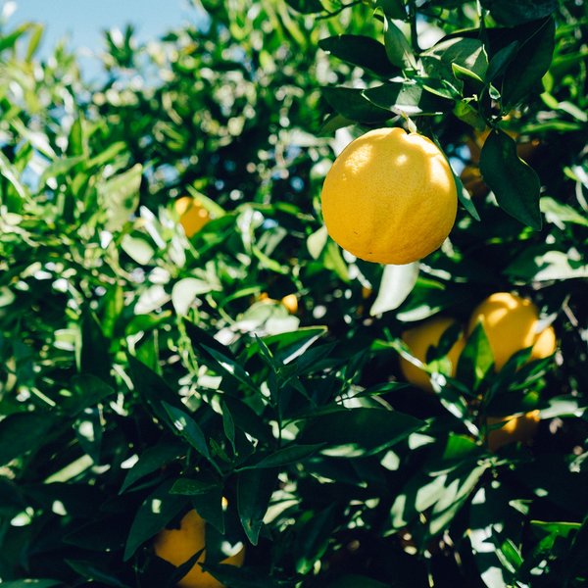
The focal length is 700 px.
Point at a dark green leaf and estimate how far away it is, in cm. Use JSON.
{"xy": [360, 431], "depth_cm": 45.9}
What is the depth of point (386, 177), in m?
0.410
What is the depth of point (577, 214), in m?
0.550
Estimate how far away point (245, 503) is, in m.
0.424
